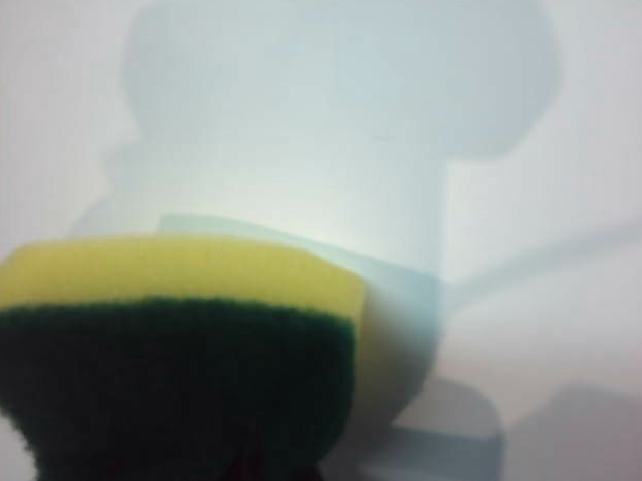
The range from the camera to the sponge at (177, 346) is 10.1 centimetres.
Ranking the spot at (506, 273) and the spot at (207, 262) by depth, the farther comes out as the spot at (207, 262).
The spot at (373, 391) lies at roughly 8.8 centimetres from the camera.
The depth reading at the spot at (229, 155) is 8.9 centimetres.
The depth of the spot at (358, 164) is 8.0 centimetres.
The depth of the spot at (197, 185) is 9.4 centimetres.
